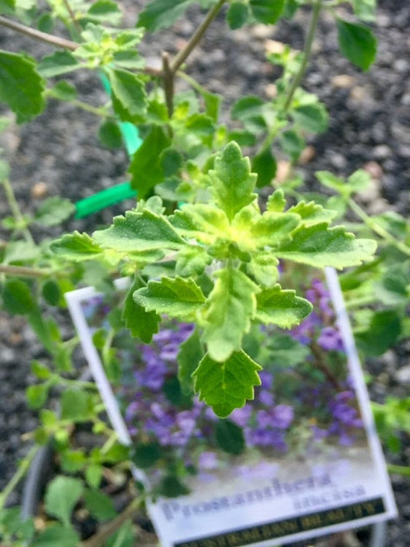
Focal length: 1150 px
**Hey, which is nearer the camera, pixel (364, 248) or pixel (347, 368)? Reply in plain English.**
Depth-wise, of pixel (364, 248) and pixel (347, 368), the nearer is pixel (364, 248).

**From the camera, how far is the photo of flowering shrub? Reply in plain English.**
The camera is separated from the photo of flowering shrub by 31.4 cm.

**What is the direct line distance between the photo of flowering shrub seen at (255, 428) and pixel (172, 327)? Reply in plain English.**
A straight line from the photo of flowering shrub seen at (255, 428) to pixel (172, 327) would be 4.0 cm long.

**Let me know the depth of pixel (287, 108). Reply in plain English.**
In camera coordinates, pixel (287, 108) has a depth of 30.5 cm.

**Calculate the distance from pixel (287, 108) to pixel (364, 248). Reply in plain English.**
The vector from pixel (287, 108) to pixel (364, 248) has a length of 9.4 cm.

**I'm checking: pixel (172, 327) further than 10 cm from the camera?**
Yes

